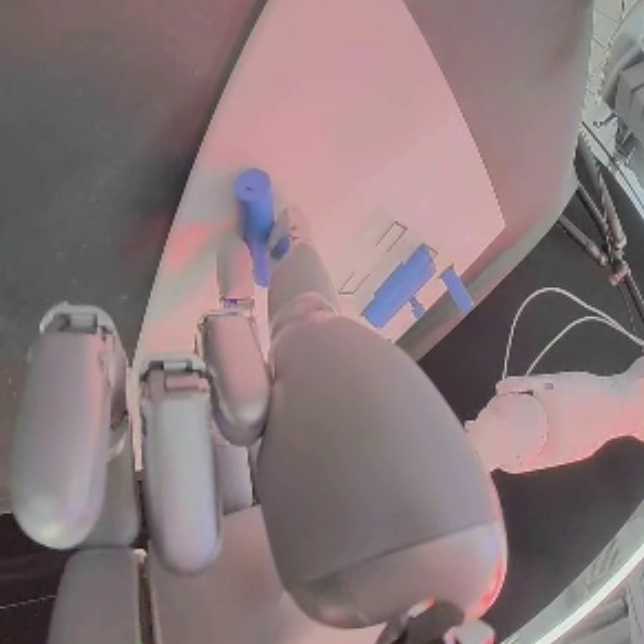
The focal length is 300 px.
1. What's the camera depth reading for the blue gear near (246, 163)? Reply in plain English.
I can't tell, because I don't see any blue gear.
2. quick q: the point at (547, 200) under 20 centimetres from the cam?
no
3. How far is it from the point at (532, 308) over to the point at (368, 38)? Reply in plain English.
Roughly 77.0 centimetres in a straight line.
